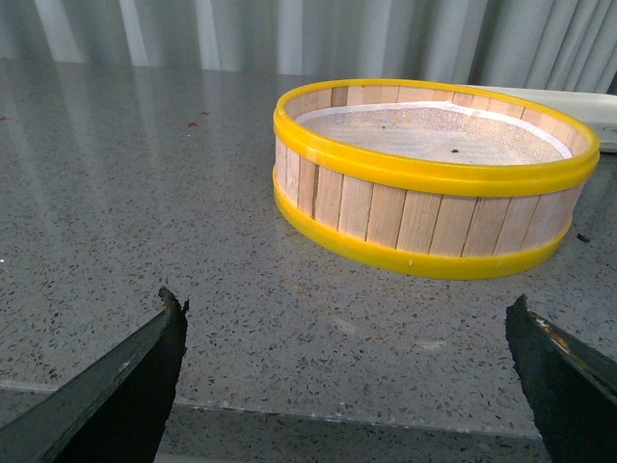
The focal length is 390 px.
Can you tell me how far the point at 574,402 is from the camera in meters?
0.077

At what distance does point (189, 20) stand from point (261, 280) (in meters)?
0.684

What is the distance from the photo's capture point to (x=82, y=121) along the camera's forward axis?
1.448 feet

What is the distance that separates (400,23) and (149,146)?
526mm

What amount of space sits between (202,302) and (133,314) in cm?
3.3

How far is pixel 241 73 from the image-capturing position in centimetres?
73.4

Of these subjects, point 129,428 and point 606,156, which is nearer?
point 129,428

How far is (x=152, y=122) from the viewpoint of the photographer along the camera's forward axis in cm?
45.0

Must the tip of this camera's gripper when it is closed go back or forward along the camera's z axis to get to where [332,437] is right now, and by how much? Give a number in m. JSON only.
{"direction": "forward", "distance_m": 0.046}

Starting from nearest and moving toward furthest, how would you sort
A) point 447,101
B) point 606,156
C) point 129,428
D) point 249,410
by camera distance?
point 129,428
point 249,410
point 447,101
point 606,156

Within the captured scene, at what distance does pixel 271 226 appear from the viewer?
26.0 centimetres

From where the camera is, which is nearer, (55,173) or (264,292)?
(264,292)

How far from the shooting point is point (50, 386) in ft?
0.498

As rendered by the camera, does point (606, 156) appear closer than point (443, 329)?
No

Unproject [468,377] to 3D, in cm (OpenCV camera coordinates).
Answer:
(6.8, 6.0, 16.3)

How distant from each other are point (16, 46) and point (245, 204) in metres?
0.786

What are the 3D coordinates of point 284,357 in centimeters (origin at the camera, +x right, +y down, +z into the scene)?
(-1.0, 5.3, 16.8)

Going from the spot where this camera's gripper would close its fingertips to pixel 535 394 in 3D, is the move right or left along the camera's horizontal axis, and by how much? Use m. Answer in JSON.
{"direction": "right", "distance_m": 0.044}

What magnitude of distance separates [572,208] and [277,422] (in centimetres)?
20.9

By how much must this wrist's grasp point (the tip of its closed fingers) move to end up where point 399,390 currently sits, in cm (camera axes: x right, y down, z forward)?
(2.9, 4.1, 5.5)

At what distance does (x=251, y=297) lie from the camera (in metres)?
0.199

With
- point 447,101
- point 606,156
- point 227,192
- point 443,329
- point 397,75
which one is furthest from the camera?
point 397,75

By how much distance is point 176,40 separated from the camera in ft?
2.406

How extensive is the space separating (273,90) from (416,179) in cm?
50.1

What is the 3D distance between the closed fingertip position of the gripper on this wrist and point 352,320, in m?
0.090

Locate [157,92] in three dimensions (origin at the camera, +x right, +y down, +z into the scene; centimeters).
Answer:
(-23.0, -22.1, 58.4)

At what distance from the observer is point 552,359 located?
8.2 centimetres
